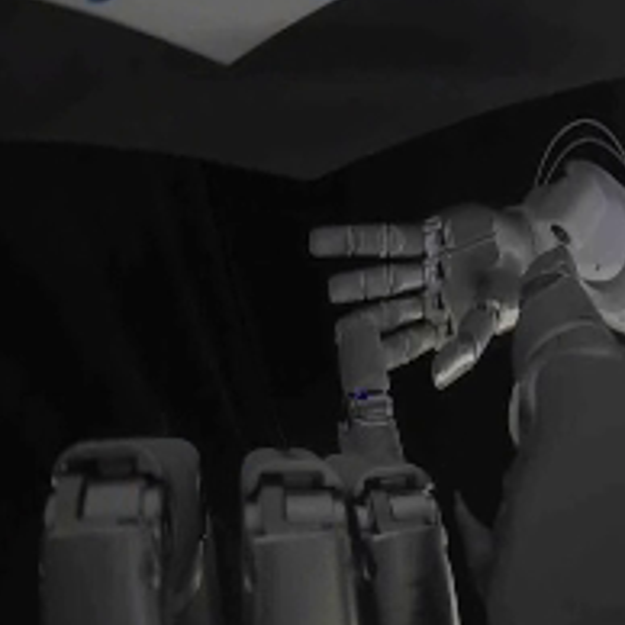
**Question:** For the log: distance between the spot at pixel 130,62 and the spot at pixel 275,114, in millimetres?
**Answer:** 204

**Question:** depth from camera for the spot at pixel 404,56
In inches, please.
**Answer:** 16.6

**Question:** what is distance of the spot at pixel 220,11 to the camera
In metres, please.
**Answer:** 0.279

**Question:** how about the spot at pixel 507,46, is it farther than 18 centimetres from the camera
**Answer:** Yes.

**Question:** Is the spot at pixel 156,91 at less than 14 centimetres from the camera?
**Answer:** No.

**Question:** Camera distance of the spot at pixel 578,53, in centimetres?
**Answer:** 46.0

